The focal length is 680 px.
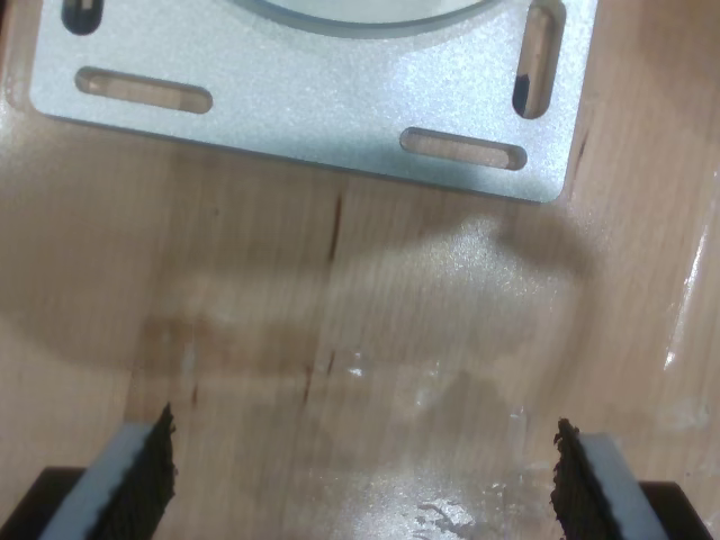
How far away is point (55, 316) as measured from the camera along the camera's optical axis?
16.8cm

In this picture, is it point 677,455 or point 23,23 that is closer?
point 23,23

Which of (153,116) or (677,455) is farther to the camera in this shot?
(677,455)

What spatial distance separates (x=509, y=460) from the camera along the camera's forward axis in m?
0.182

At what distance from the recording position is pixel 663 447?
0.185 metres

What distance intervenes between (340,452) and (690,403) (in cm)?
9.4

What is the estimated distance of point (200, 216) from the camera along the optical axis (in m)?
0.169

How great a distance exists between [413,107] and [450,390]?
0.073 metres

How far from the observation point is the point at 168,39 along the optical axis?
0.161 m

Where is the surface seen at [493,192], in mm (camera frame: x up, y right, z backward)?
(19, 31, -171)

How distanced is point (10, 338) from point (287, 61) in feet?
0.311

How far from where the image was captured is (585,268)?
0.587ft

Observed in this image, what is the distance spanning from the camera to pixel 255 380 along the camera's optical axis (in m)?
0.174

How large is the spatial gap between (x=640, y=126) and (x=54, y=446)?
16.8cm

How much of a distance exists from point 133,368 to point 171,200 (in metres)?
0.043

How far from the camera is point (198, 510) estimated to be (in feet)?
0.577

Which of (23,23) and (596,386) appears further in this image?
(596,386)

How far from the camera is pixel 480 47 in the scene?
167 millimetres

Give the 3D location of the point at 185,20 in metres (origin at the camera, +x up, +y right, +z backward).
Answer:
(0.058, -0.043, -0.161)

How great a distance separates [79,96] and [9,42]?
2.1 cm

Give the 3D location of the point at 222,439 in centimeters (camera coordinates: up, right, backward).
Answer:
(-4.4, -3.7, -17.5)
